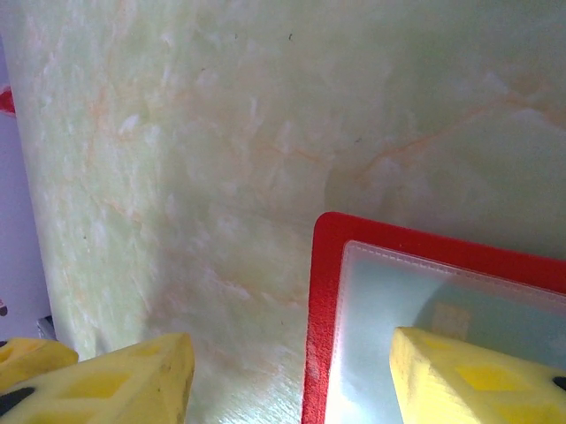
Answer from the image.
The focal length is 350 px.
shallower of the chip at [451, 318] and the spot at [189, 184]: chip at [451, 318]
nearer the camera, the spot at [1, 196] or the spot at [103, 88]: spot at [103, 88]
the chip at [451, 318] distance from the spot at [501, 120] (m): 0.049
